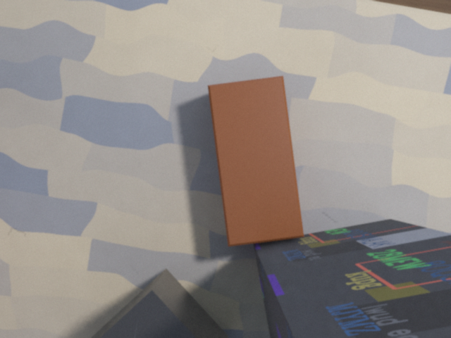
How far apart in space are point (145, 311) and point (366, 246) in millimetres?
81

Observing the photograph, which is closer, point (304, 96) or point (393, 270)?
point (393, 270)

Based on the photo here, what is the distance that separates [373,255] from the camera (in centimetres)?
19.3

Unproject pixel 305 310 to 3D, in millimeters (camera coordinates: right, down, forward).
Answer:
(17, 30, 138)

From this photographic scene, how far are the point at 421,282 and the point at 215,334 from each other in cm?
13.6

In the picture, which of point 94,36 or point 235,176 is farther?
point 94,36

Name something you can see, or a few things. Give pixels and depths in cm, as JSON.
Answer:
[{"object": "box", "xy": [255, 160], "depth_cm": 26.3}]

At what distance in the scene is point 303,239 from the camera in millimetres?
270

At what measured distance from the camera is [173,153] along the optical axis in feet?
0.95

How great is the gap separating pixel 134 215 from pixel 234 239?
2.01 inches

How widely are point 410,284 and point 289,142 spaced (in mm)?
126

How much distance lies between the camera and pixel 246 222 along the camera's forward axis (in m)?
0.26

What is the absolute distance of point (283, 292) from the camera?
0.16m

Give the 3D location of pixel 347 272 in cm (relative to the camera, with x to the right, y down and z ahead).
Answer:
(3.3, 2.8, 17.4)

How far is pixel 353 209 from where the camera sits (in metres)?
0.29

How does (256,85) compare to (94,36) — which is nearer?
(256,85)

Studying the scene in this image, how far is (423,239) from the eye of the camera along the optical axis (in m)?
0.21

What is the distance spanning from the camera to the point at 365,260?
0.614ft
